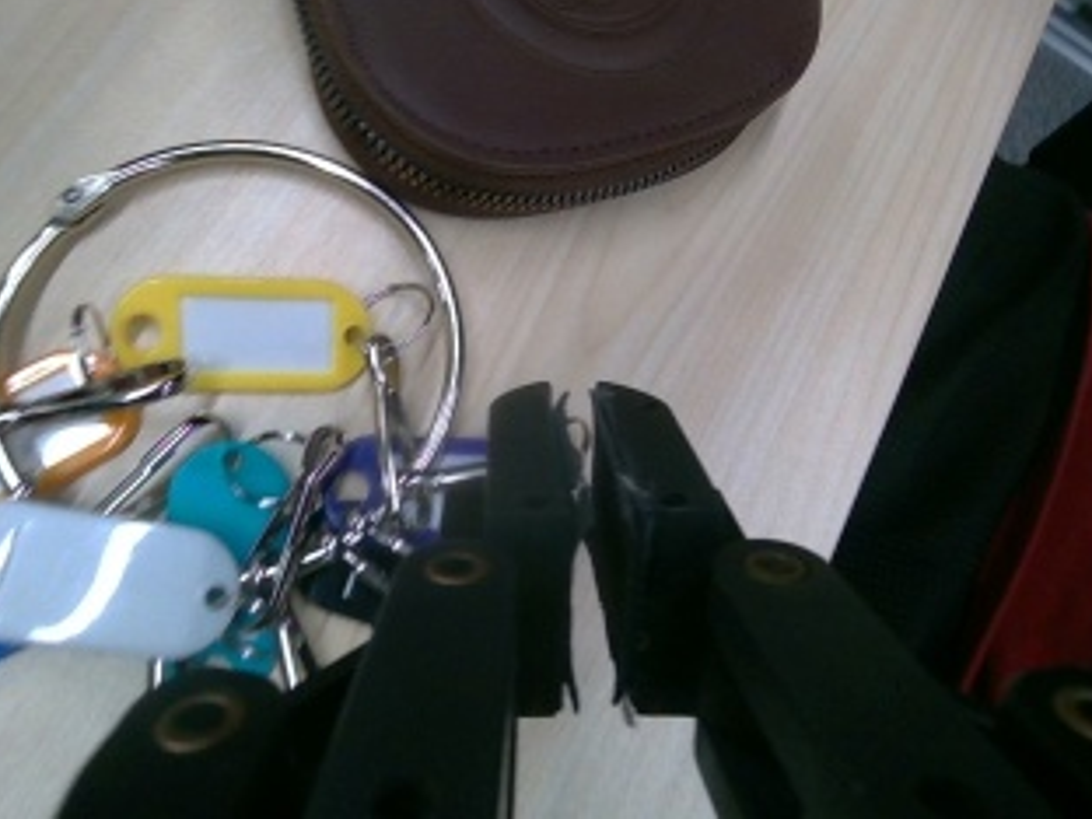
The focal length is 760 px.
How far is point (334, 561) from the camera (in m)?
0.14
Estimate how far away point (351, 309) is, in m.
0.15
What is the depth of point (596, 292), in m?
0.17
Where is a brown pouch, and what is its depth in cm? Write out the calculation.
Position in the image: (530, 96)
Edges: (320, 98), (775, 98)
Span in the image = 775 − 320 = 455 px
Real span ≈ 9.2 cm
Distance from the camera = focal length × real span / span in the image = 760 × 9.2 / 455 = 15.4 cm
